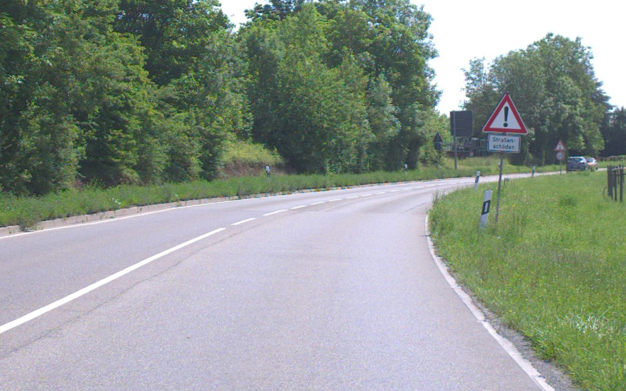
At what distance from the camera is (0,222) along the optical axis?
2960 centimetres

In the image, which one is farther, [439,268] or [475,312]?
[439,268]

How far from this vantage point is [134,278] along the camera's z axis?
62.7 ft

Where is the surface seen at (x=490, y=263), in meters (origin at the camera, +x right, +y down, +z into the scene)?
(2.22, 0.85, 20.83)

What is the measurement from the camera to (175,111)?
6415 cm

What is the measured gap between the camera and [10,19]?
42622mm

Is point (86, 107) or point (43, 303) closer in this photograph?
point (43, 303)

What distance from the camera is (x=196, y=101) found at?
7435 centimetres

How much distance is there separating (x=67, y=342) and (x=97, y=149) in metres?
39.2

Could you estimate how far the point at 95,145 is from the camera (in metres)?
51.8

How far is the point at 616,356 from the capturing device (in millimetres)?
11228

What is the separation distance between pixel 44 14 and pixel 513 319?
31107 millimetres

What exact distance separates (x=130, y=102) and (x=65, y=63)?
9982 millimetres

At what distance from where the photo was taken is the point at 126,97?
49.2 metres

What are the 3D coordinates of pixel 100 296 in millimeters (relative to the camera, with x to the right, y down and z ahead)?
(-2166, 1029, 16908)

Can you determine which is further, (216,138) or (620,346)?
(216,138)

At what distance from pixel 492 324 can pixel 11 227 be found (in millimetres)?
16463

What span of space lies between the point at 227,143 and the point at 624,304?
54.5 m

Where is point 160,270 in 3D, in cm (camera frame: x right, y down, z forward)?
(-192, 94, 2079)

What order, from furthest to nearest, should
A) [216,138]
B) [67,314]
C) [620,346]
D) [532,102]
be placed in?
[216,138] → [532,102] → [67,314] → [620,346]

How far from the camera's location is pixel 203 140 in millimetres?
66983

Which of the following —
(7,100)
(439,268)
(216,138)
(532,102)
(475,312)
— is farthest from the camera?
(216,138)

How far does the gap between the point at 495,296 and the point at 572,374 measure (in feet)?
20.1
